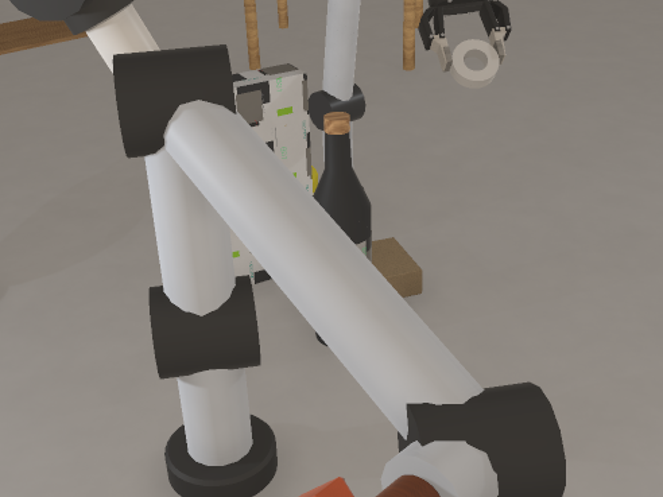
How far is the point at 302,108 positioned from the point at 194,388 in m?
0.483

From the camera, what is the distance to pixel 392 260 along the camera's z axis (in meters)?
1.251

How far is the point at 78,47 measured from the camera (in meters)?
2.426

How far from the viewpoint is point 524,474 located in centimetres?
60.6

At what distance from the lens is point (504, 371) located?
3.553 feet

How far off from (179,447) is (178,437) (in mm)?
18

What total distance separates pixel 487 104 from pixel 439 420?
4.553ft

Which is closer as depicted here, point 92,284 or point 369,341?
point 369,341

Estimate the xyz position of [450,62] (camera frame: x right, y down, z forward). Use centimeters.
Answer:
(15.3, -23.9, 114.4)

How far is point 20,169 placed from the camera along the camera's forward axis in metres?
1.694

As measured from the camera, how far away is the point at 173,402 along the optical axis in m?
1.052

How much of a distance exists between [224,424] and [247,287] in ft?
0.485

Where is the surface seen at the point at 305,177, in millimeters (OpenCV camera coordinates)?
(-37, -101, 1249)

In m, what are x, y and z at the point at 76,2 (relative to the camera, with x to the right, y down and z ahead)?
(-0.254, -0.245, 0.879)

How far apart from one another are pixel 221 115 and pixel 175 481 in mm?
394

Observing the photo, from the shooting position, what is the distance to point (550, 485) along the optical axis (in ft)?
2.006

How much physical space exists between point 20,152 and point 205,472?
1087mm

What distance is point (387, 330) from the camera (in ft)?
2.135

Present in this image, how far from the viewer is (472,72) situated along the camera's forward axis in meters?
1.141
